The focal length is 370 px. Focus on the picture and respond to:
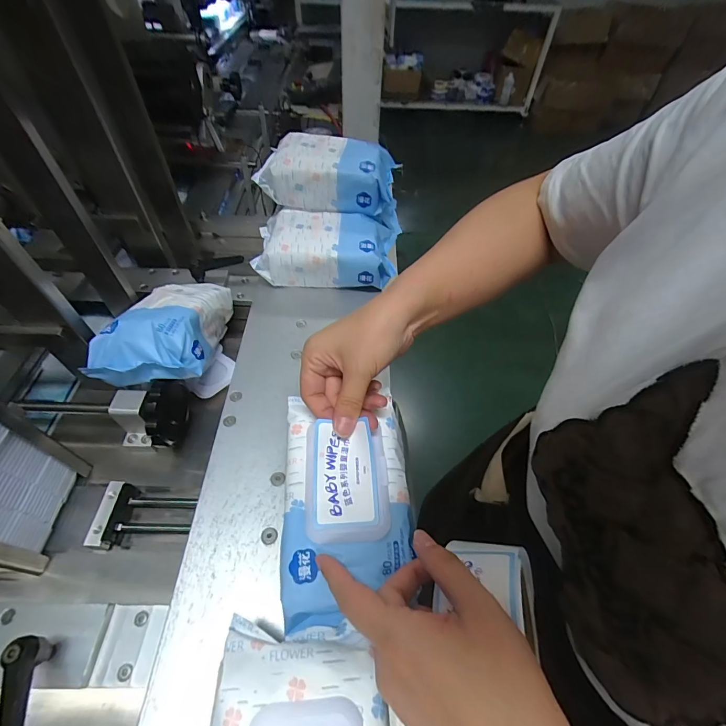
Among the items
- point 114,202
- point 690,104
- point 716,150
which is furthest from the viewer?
point 114,202

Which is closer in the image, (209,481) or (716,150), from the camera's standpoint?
(716,150)

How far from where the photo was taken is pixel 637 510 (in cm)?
17.8

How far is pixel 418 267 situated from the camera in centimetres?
31.0

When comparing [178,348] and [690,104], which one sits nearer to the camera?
[690,104]

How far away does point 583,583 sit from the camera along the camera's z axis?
0.199m

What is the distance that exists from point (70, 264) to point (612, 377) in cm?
53.7

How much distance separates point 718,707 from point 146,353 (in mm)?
435

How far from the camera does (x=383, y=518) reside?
0.264 m

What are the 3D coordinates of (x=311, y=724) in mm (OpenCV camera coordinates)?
(-28, 196, 199)

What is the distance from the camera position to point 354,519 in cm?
26.3

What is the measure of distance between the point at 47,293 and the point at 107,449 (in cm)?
20.8

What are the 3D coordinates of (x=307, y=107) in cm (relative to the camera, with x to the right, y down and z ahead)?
(-16.5, -75.6, 108.7)

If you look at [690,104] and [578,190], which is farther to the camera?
[578,190]

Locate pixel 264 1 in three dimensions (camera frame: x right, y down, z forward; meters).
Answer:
(-0.468, -1.722, 1.749)

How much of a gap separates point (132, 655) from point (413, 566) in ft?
0.727

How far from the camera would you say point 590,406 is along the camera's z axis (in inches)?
8.41

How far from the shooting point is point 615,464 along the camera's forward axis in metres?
0.191

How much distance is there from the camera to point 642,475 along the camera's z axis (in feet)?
0.594

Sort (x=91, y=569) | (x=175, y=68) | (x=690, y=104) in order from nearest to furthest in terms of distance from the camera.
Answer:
(x=690, y=104) → (x=91, y=569) → (x=175, y=68)

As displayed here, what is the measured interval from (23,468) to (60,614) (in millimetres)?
125

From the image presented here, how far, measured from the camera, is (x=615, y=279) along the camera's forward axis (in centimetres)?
23.4

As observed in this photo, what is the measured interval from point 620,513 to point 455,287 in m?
0.197
